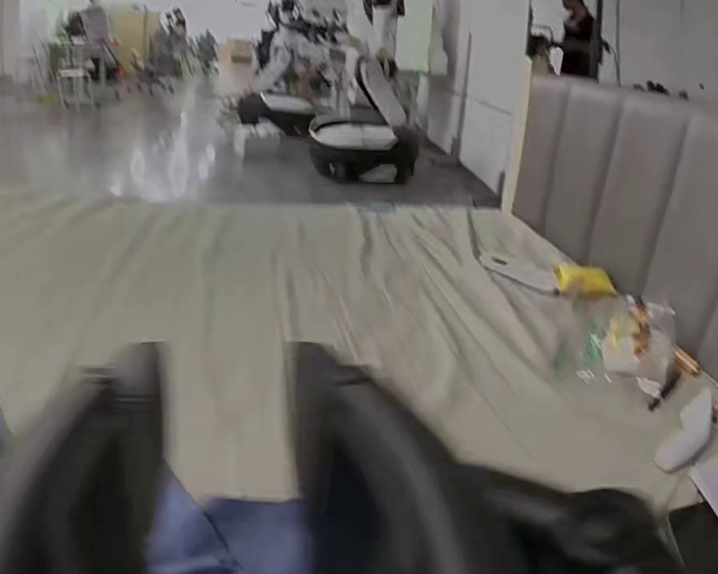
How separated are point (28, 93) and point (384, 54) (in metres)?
5.174

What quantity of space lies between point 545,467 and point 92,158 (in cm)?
333.9

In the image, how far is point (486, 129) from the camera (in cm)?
297.1

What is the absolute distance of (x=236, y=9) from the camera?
6.061 m

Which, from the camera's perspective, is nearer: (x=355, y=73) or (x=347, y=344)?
(x=347, y=344)

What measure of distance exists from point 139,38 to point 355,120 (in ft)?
15.320

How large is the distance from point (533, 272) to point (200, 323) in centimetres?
58.6

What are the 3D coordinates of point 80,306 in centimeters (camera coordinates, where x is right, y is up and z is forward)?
(-37.1, -4.5, 54.3)

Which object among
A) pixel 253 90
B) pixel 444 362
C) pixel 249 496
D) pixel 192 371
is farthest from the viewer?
pixel 253 90

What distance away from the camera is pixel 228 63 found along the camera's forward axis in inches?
235.52

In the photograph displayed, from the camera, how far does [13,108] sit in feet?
12.608

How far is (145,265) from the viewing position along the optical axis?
0.680m

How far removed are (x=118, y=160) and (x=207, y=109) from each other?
212.1cm

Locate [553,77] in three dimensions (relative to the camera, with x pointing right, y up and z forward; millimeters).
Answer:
(475, 437, 928)

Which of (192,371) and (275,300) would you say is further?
(275,300)

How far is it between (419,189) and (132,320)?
2578mm

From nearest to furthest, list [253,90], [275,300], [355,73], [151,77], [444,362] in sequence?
[444,362] → [275,300] → [355,73] → [253,90] → [151,77]

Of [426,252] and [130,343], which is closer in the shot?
[130,343]

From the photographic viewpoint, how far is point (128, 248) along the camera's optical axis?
714mm

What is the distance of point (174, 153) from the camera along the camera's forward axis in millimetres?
3100

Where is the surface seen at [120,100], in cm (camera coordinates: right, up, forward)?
(-289.0, 221.9, 466.6)

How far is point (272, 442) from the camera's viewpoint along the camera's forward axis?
442mm

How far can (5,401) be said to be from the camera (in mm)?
372
